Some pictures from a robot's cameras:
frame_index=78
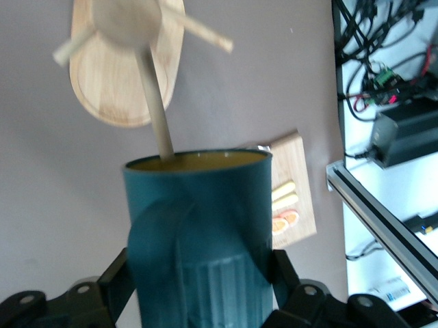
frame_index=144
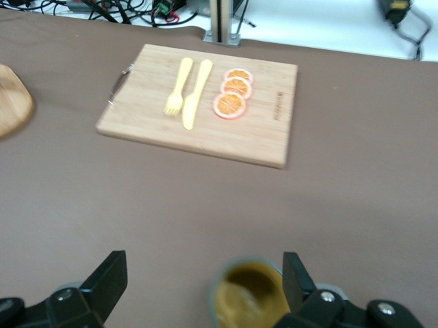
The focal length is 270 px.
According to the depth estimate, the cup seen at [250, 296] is 270 mm from the camera.
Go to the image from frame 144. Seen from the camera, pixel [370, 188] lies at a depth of 410 mm.
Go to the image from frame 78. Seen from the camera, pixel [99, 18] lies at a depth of 151 mm.
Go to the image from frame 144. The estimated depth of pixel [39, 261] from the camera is 364 mm.
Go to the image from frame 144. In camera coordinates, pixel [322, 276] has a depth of 349 mm.
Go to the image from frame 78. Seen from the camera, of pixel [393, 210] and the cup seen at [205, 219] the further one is pixel [393, 210].
